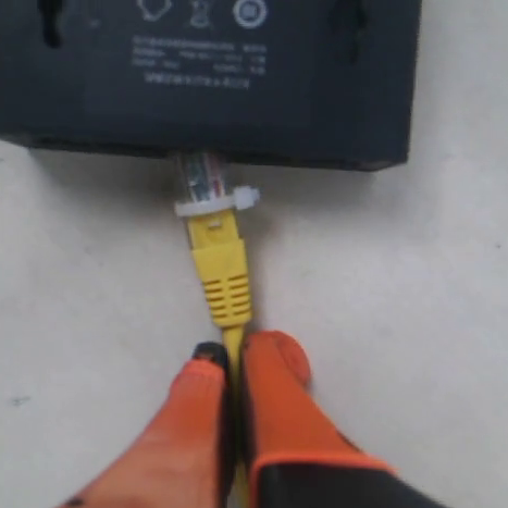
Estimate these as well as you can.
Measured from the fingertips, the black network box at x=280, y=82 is 2.6 inches away.
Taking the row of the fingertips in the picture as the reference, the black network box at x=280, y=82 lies above it.
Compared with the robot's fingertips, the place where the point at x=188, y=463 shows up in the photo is lower.
